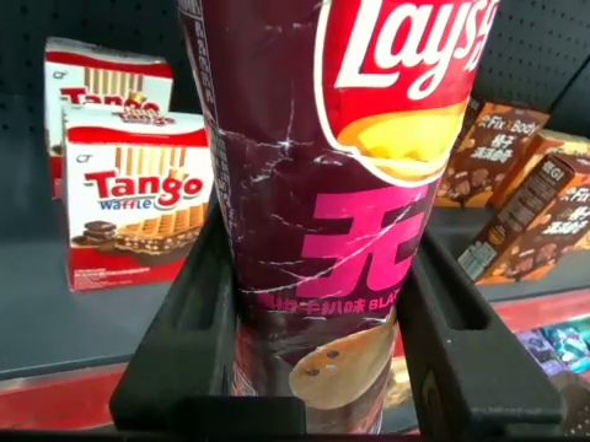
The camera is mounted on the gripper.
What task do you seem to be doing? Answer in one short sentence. I seem to be picking up or placing a snack package at a store shelf.
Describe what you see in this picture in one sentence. A black gripper holds a dark red and purple Lay's chip canister in front of a dark shelf with red and white Tango Waffle boxes on the left and brown snack boxes on the right.
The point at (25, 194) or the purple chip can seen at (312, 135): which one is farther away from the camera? The point at (25, 194).
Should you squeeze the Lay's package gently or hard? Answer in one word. Gently
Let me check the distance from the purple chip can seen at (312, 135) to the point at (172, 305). 4.7 cm.
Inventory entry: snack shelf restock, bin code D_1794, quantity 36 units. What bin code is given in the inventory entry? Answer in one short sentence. The bin code is D_1794.
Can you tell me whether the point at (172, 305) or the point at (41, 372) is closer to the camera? The point at (172, 305).
